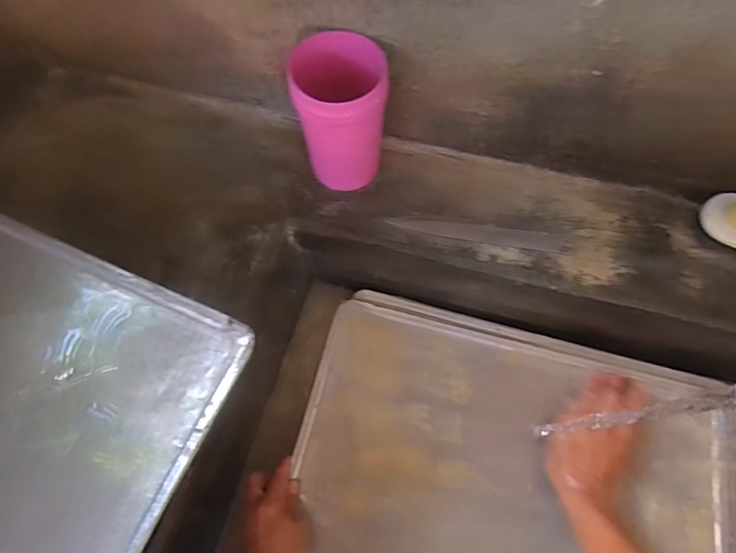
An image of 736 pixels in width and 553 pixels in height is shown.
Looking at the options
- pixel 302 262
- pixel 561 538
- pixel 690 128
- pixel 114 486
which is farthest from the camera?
pixel 302 262

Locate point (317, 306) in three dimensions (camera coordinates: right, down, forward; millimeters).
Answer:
(-70, 42, 620)

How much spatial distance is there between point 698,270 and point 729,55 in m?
0.217

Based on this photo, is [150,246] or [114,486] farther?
[150,246]

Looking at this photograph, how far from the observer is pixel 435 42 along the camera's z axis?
1.316 feet

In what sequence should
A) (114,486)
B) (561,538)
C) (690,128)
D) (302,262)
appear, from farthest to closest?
(302,262) → (561,538) → (690,128) → (114,486)

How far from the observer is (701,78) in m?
0.368

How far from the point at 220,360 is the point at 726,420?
1.809 feet

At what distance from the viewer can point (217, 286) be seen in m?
0.476

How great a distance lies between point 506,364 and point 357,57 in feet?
1.200

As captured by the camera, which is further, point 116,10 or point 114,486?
point 116,10

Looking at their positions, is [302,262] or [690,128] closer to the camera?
[690,128]

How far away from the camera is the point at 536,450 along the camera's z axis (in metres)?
0.490

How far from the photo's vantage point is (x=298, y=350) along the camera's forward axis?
60.0 cm

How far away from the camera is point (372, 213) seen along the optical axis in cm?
50.4

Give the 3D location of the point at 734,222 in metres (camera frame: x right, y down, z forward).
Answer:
(0.351, -0.052, 0.431)

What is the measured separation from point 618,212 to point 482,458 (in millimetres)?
308

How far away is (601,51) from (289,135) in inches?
13.41

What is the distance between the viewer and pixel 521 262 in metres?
0.475

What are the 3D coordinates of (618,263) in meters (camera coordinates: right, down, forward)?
(0.262, -0.014, 0.470)

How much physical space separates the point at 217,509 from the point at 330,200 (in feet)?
1.182

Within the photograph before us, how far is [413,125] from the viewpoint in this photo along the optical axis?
1.652 ft

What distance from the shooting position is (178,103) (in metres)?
0.565
